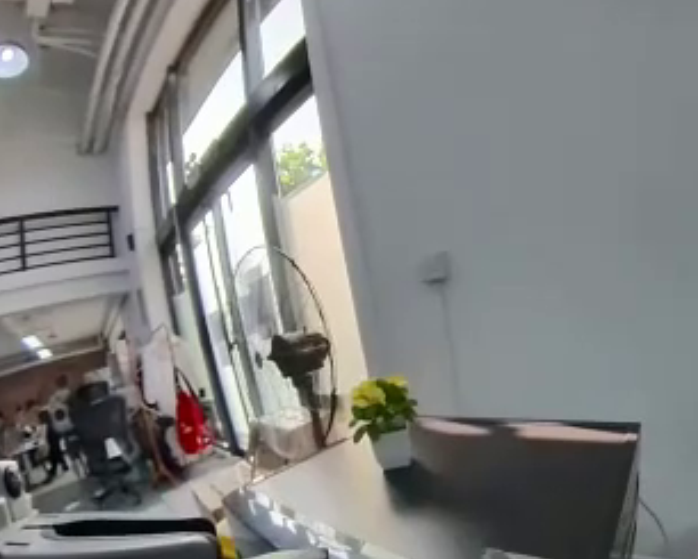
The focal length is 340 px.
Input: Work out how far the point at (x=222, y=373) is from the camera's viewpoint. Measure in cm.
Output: It's 330.2 cm away.
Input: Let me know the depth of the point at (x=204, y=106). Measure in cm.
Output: Looks like 323.6 cm.
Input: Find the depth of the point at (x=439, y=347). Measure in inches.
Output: 41.4 in, roughly.
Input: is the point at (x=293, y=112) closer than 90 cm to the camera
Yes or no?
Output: no
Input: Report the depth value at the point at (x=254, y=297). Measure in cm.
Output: It's about 256.5 cm away.
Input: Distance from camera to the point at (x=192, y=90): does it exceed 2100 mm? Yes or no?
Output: yes
